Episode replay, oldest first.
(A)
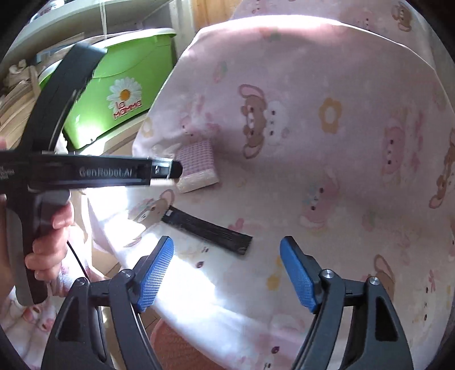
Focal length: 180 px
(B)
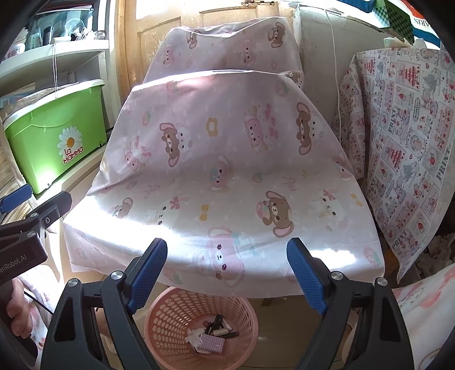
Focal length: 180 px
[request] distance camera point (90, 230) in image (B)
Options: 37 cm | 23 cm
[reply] 23 cm
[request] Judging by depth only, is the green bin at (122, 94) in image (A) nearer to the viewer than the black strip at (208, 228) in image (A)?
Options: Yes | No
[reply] No
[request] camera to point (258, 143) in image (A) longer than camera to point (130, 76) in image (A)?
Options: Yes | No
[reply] No
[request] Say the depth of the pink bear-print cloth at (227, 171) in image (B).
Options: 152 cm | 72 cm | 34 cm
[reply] 34 cm
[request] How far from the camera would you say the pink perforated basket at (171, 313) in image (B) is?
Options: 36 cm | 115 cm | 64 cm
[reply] 36 cm
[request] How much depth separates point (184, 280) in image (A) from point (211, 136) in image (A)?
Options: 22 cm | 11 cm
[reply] 11 cm
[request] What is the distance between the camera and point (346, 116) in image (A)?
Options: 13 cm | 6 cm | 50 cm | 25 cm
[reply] 13 cm
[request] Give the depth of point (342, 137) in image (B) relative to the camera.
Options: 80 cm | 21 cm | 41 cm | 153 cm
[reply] 41 cm
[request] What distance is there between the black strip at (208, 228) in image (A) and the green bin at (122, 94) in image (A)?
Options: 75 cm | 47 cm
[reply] 47 cm
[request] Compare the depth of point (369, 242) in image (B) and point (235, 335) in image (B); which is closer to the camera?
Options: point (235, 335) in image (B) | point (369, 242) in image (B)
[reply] point (369, 242) in image (B)
